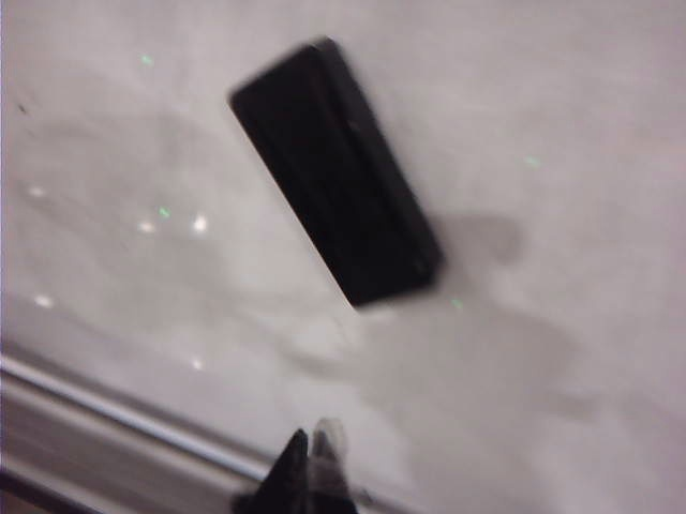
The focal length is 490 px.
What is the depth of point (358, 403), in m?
0.311
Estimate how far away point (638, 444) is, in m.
0.262
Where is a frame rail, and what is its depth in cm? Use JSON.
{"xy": [118, 412], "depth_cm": 40.4}
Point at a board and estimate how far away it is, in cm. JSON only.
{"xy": [557, 160], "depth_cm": 20.6}
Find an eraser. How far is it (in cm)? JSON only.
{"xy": [334, 171], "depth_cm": 22.7}
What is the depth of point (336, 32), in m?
0.208
